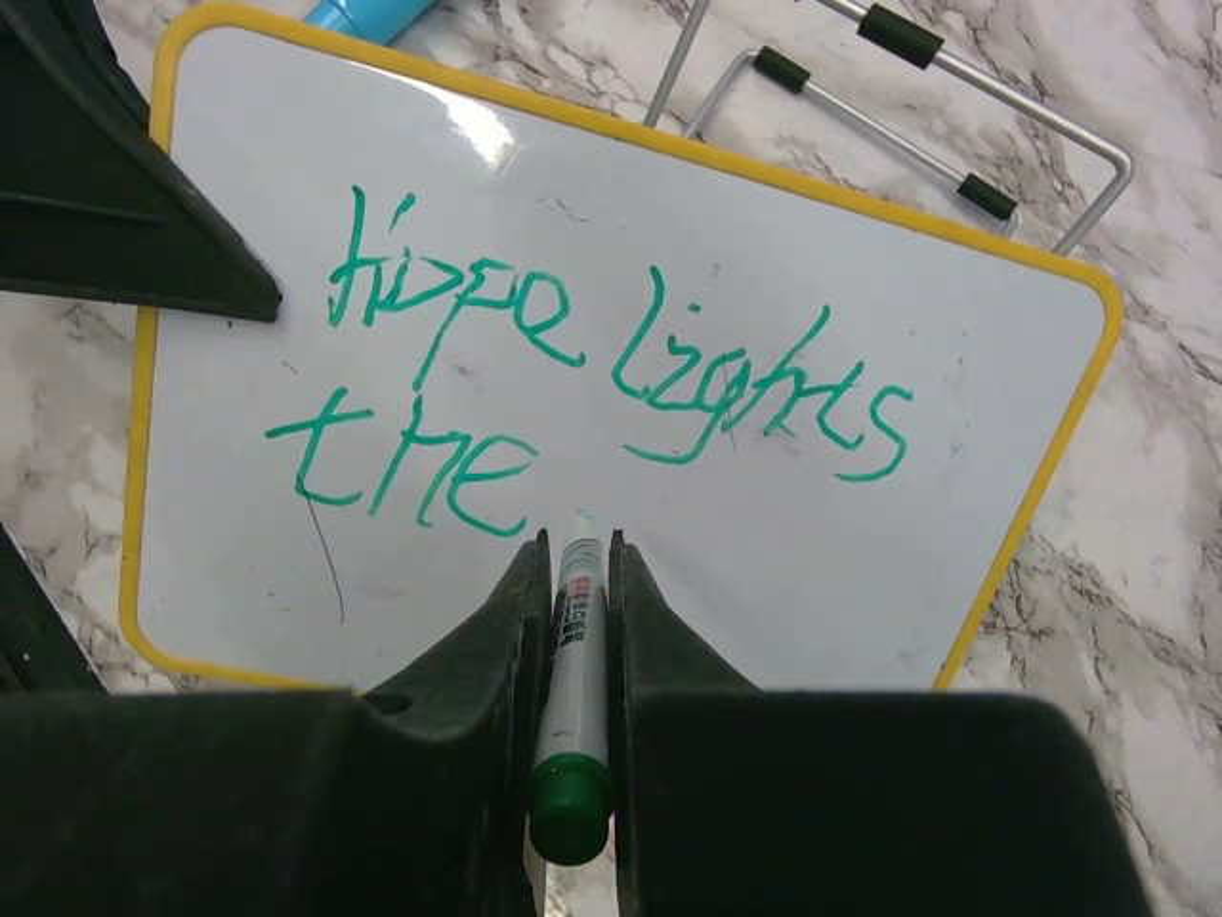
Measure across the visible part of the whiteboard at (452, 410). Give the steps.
Actual size ≈ 29.1 cm
Edges: (141, 318), (1000, 572)
Size in pixels = √((1000 - 141)² + (572 - 318)²) = 896 px
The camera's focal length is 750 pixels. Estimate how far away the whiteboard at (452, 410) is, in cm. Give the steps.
Distance = focal length · actual size / size in pixels = 750 · 29.1 / 896 = 24.4 cm
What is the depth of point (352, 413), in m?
0.229
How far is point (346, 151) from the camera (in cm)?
20.5
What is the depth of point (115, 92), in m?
0.200
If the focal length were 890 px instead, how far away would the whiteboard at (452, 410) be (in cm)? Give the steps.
Distance = focal length · actual size / size in pixels = 890 · 29.1 / 896 = 28.9 cm
